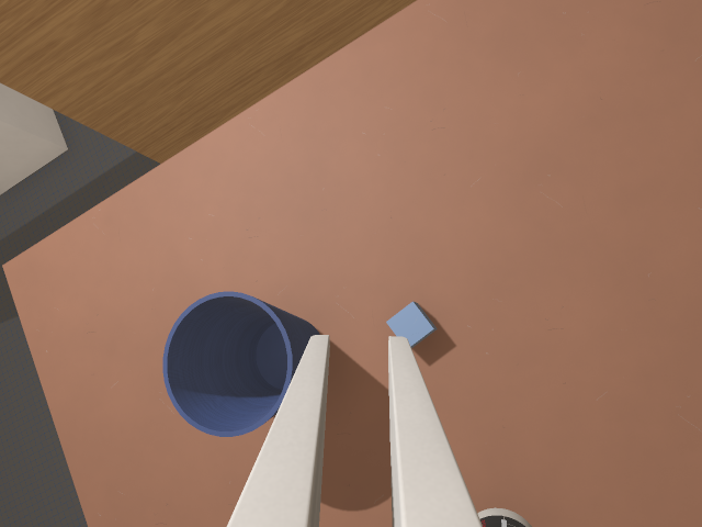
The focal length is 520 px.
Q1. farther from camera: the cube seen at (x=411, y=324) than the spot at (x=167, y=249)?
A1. Nope.

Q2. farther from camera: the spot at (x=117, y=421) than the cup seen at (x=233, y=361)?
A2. Yep.

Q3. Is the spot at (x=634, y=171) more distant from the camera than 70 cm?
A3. Nope.

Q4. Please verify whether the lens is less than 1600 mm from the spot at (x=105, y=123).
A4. Yep.

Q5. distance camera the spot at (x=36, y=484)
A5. 152.9 cm.

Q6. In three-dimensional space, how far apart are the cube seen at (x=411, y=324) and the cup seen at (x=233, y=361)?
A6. 13.4 cm.

